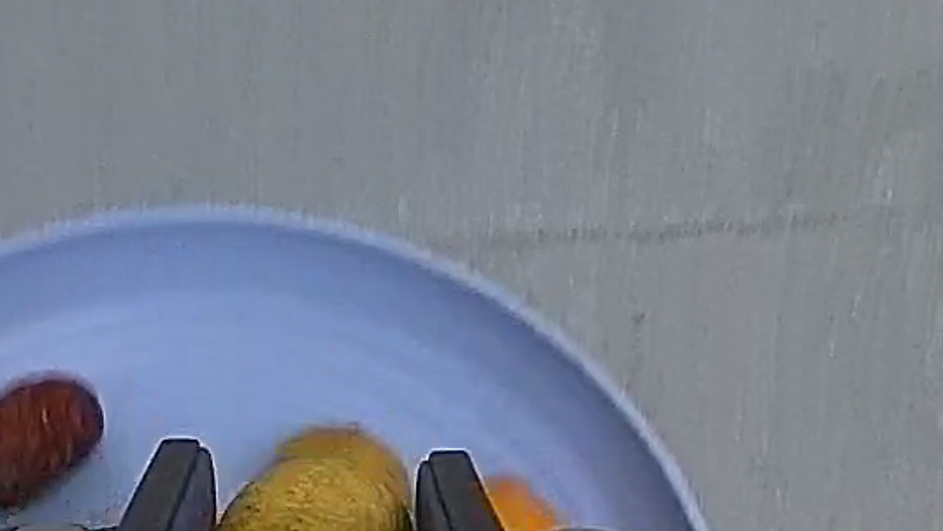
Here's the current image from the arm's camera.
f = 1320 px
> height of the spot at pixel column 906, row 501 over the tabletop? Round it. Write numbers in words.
Zero centimetres.
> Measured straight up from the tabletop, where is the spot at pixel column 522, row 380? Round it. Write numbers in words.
Two centimetres.
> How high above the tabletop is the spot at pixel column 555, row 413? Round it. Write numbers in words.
Two centimetres.
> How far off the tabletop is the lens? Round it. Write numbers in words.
Twenty-five centimetres.
